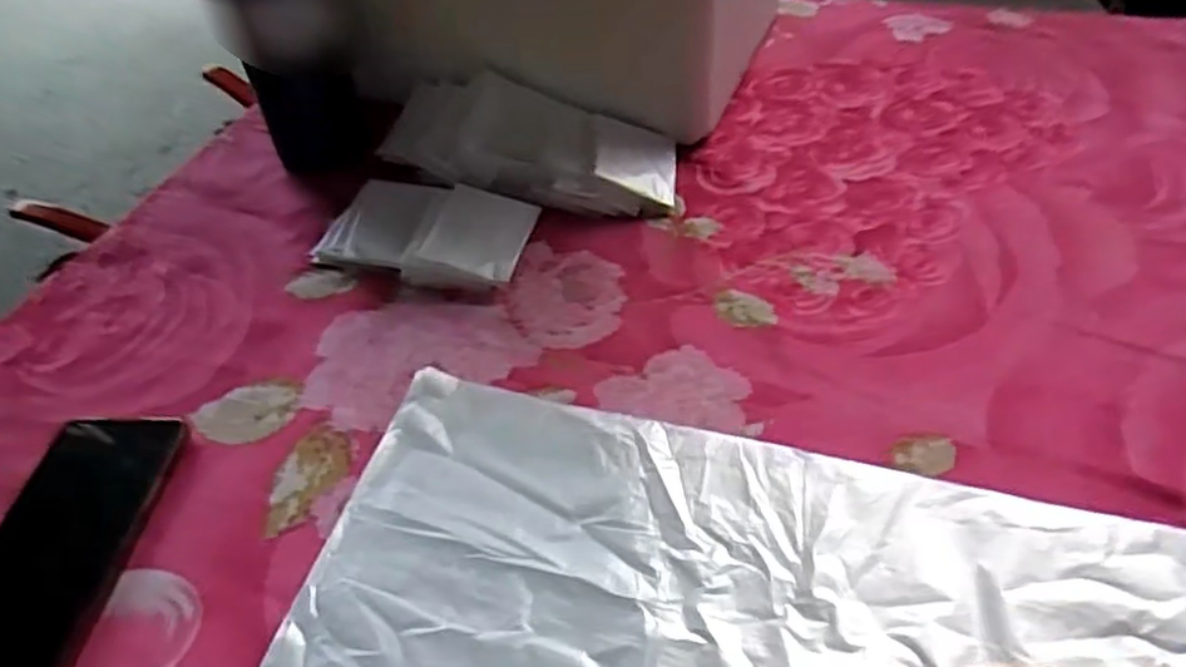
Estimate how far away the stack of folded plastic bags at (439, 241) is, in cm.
55.7
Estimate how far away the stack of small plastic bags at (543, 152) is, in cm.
61.5
